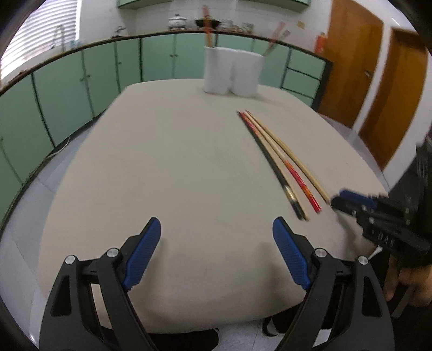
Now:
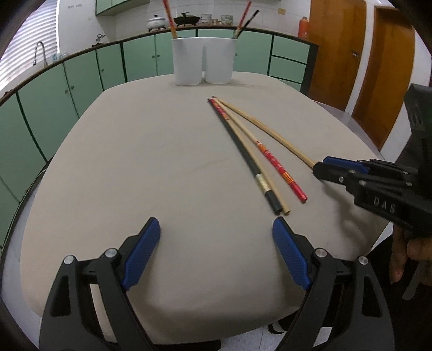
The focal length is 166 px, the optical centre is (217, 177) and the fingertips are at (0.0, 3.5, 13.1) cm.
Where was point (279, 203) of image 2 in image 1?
[302, 211]
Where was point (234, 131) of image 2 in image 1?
[265, 147]
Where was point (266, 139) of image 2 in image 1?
[290, 157]
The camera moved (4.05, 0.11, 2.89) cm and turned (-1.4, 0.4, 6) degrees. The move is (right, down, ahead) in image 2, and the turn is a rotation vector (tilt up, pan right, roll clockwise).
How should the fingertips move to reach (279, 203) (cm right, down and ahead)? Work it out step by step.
Same point in image 1: (302, 211)
Lens distortion: too large to triangulate
Depth by eye ≈ 12.7 cm
Right of the camera ≈ 5.1 cm
Down from the camera ≈ 2.2 cm
From the fingertips = (right, down, depth) - fingertips = (5.1, 2.2, 12.7) - (0.0, 3.5, 13.1) = (5.1, -1.3, -0.4) cm
Between the fingers? no
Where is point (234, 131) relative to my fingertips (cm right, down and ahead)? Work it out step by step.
Same point in image 1: (265, 147)
Lens distortion: too large to triangulate
Depth by eye ≈ 20.0 cm
Right of the camera ≈ 2.1 cm
Down from the camera ≈ -5.7 cm
From the fingertips = (right, down, depth) - fingertips = (2.1, -5.7, 20.0) - (0.0, 3.5, 13.1) = (2.1, -9.2, 6.9) cm
Between the fingers? no
